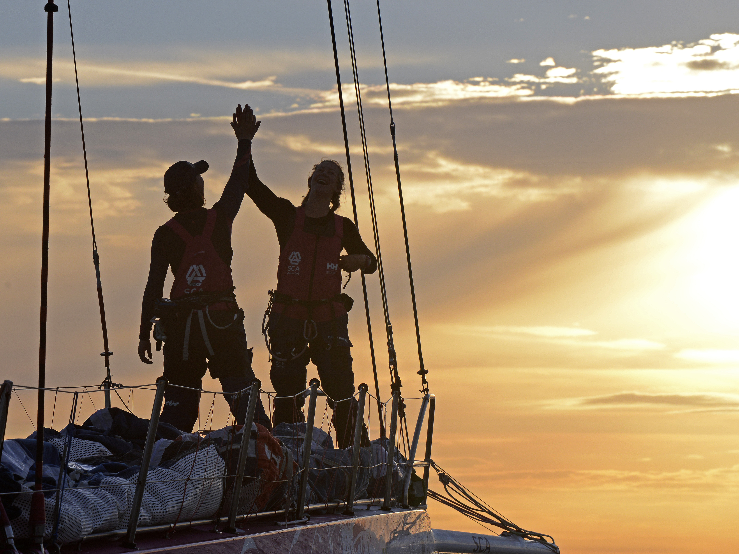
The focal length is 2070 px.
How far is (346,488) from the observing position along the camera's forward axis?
507 inches

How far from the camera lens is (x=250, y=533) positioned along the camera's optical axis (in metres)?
9.05

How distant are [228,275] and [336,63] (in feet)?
24.1

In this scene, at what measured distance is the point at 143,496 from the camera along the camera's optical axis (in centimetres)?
787

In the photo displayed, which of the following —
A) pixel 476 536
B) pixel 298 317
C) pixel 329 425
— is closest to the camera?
pixel 329 425

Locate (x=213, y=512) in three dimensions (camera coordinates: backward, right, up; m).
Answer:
(-8.74, -0.66, -0.99)

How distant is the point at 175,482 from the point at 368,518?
4.83 meters

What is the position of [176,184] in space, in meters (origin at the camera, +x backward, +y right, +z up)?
(-13.11, -1.22, 0.59)

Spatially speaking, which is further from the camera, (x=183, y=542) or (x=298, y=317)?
(x=298, y=317)

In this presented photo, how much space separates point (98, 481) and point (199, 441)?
51cm

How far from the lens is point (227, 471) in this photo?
894cm

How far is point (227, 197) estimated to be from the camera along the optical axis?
13632mm

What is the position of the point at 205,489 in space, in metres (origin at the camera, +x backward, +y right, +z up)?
(-8.44, -0.67, -0.87)

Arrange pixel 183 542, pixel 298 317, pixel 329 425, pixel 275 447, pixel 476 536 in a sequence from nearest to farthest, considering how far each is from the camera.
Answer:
pixel 183 542 → pixel 275 447 → pixel 329 425 → pixel 298 317 → pixel 476 536

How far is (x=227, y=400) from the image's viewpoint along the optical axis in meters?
12.0

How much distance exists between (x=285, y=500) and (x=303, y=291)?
15.5 feet

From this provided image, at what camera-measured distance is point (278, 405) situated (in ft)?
49.2

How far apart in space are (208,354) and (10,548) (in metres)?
6.77

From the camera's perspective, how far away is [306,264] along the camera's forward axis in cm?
1500

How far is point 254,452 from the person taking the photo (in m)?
9.25

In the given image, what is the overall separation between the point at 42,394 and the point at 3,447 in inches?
45.5

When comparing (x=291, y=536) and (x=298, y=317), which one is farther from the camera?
(x=298, y=317)

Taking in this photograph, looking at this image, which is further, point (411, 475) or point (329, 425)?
point (411, 475)
